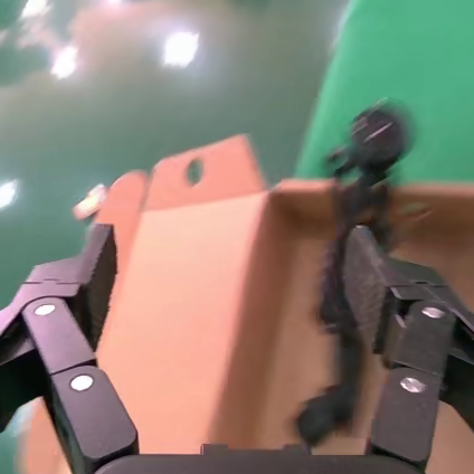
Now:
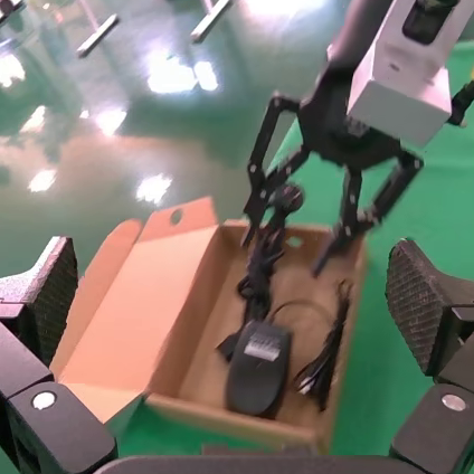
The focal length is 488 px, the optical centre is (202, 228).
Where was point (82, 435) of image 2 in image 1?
on the gripper
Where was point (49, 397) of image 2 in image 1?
on the gripper
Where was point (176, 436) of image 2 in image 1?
out of view
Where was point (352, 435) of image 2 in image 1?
out of view
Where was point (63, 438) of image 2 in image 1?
on the gripper
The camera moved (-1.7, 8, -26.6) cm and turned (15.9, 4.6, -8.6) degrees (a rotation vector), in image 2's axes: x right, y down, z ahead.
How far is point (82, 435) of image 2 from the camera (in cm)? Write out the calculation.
In image 1: it moves with the camera, so can't triangulate
Depth ≈ 8.3 cm
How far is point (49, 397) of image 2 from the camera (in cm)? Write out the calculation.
In image 1: it moves with the camera, so can't triangulate
Depth ≈ 9.1 cm
